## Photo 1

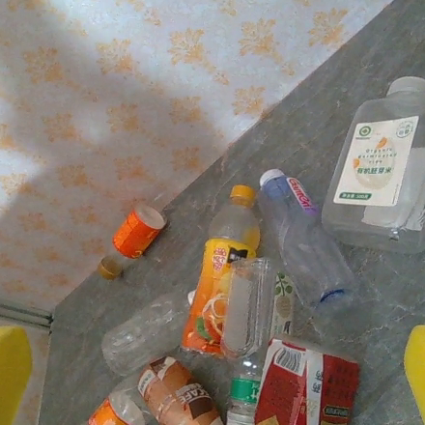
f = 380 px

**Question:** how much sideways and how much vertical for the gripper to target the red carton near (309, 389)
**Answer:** Translate 3 inches right and 7 inches down.

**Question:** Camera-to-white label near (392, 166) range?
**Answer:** About 13 inches from the camera.

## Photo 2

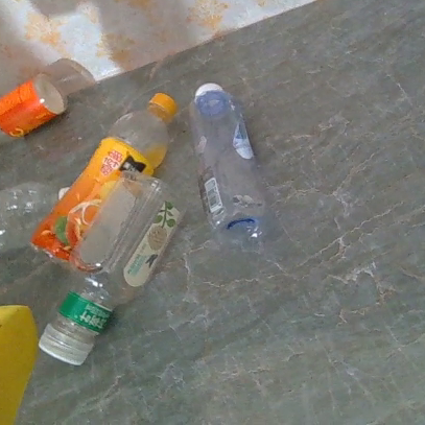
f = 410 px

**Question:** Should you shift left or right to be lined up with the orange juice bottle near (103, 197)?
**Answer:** left

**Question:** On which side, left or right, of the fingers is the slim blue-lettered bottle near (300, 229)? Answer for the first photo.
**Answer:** It's right for the slim blue-lettered bottle near (300, 229).

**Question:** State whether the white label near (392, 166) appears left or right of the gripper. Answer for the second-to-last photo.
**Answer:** That's right.

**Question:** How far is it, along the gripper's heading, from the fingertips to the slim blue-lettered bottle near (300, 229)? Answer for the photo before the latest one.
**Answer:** 10 inches forward.

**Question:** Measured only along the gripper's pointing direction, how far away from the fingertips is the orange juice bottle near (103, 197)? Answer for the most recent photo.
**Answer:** 10 inches in the pointing direction.

